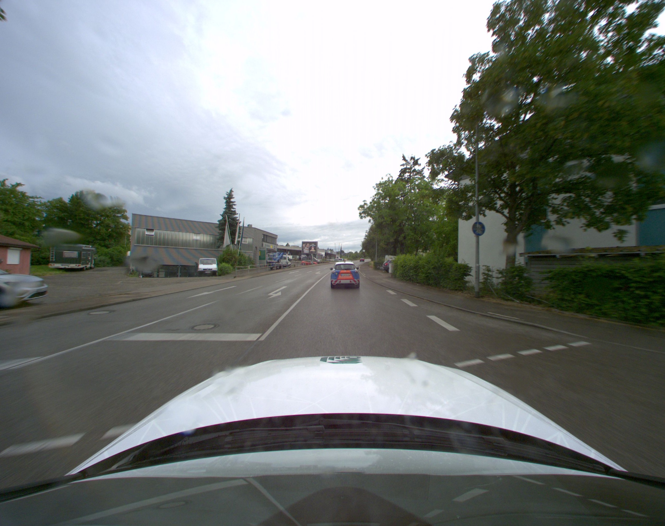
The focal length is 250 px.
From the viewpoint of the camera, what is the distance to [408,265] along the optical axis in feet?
58.9

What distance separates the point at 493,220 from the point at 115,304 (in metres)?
19.5

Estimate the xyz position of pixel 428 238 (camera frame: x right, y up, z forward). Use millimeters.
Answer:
(12697, 3085, 34711)

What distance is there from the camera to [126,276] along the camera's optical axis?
22.8 m

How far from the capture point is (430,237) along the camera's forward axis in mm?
34681

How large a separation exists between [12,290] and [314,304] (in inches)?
396

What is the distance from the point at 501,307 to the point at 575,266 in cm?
237

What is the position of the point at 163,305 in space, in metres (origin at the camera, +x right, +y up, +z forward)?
(-6.36, -1.57, 9.08)

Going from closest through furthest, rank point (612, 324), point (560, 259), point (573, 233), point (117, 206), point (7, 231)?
point (612, 324) < point (560, 259) < point (573, 233) < point (7, 231) < point (117, 206)

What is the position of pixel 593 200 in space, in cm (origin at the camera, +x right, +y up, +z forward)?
(910, 214, 884)

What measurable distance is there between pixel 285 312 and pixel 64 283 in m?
17.1

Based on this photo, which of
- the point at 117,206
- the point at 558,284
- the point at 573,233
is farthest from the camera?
the point at 117,206

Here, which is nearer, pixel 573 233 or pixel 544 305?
pixel 544 305

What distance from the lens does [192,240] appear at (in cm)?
3913

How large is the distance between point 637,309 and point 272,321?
921 cm

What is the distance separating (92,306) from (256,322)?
6.57 metres

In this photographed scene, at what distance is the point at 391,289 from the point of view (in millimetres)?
13470

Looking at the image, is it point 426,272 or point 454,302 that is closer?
point 454,302

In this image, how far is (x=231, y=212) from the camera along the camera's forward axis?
122ft

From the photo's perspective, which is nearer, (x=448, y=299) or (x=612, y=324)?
(x=612, y=324)

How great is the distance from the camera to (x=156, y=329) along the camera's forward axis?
5845 millimetres

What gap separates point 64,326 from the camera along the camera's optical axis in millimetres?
6145

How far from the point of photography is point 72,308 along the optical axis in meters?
8.00
